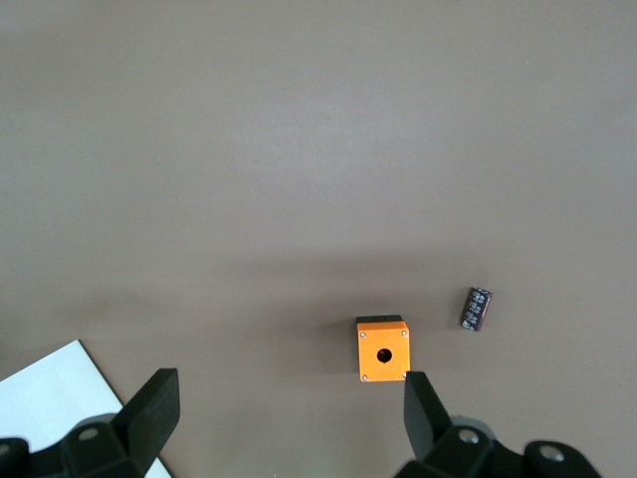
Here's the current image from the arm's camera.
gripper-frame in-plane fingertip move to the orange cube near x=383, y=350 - right 10.5 centimetres, down 14.4 centimetres
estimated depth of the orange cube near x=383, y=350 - 55.8 centimetres
